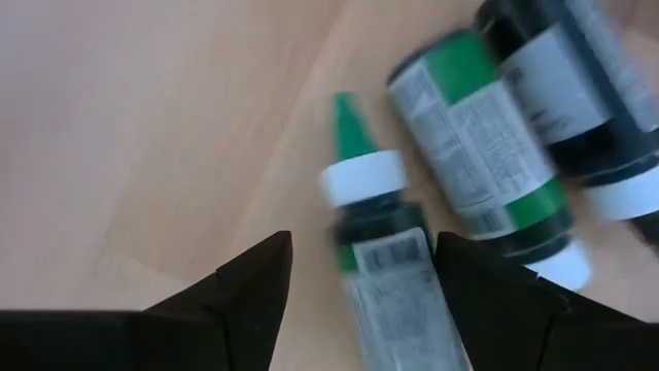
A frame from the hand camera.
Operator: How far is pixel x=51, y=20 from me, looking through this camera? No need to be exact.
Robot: 0.14m.
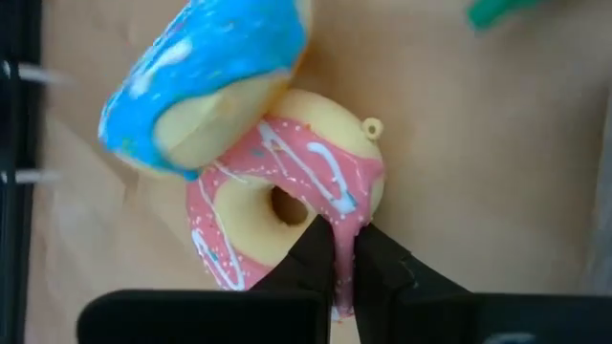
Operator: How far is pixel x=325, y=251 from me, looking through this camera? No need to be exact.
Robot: 0.08m.
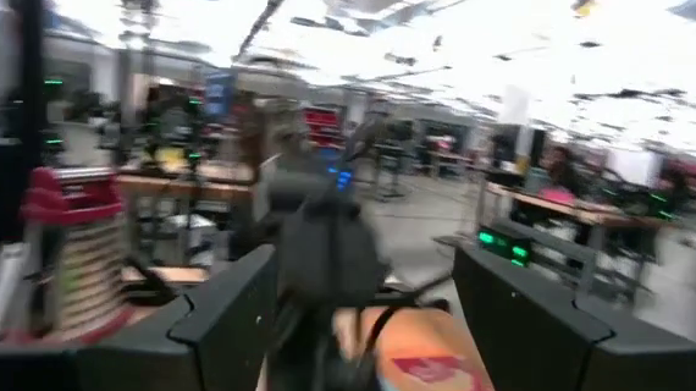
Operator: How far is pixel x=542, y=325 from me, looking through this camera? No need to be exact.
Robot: 0.07m.
